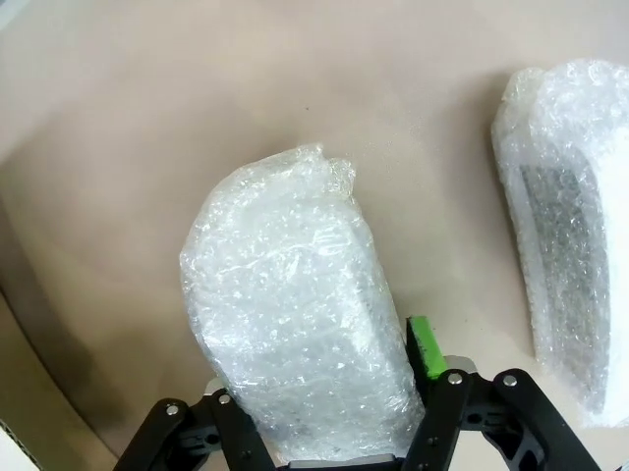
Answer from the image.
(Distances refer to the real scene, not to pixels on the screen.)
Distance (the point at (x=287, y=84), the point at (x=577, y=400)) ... 20.7 cm
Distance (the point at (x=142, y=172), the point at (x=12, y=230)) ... 11.4 cm
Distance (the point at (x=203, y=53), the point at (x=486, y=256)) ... 16.9 cm
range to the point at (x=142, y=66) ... 14.6 cm
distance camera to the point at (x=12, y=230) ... 17.1 cm
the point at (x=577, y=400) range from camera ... 12.9 cm
